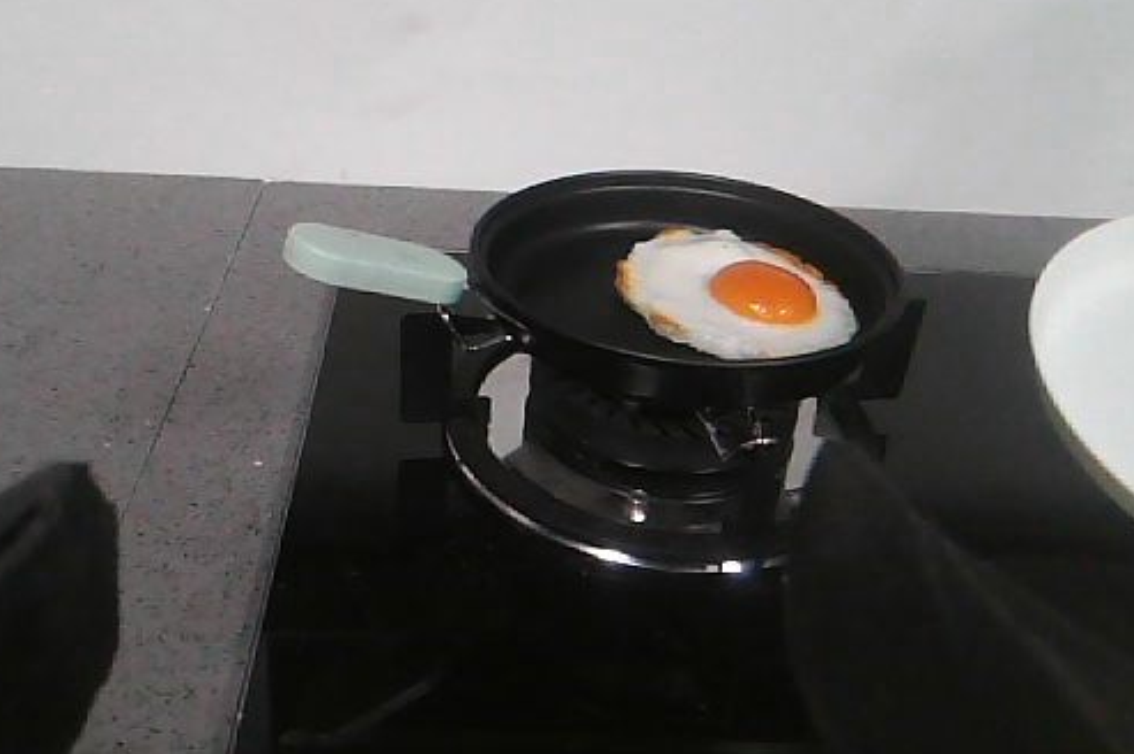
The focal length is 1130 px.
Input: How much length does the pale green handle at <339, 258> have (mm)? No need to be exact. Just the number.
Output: 63
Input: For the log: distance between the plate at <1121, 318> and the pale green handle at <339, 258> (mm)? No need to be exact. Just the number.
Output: 279
